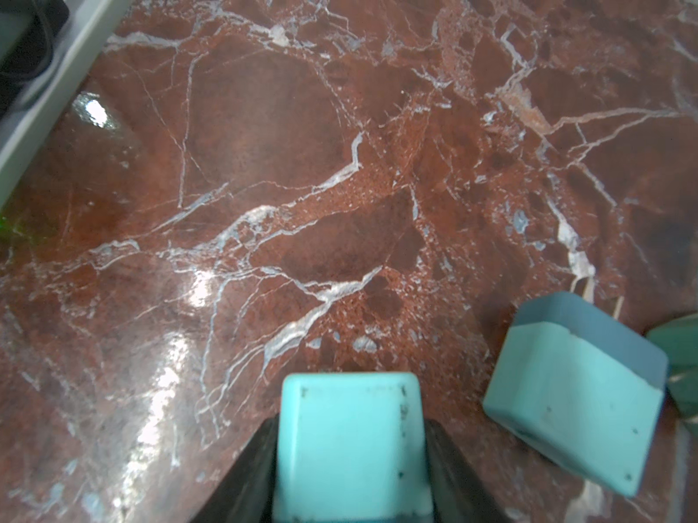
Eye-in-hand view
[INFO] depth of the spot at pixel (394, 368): 0.110 m
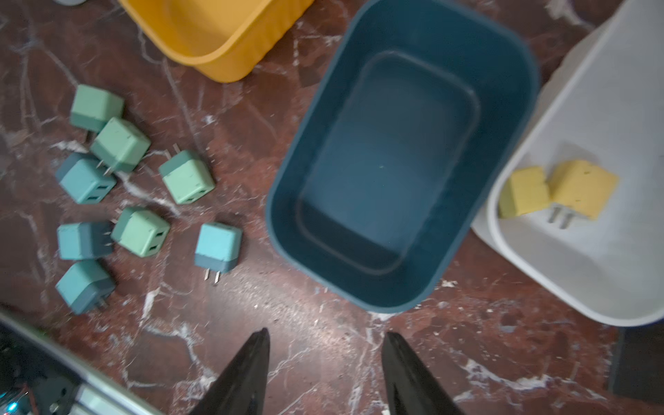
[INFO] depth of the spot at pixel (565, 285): 0.227 m
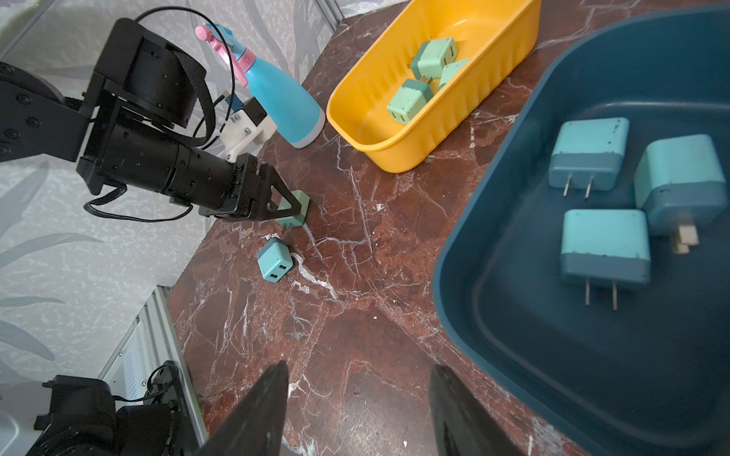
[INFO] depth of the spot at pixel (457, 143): 0.293 m
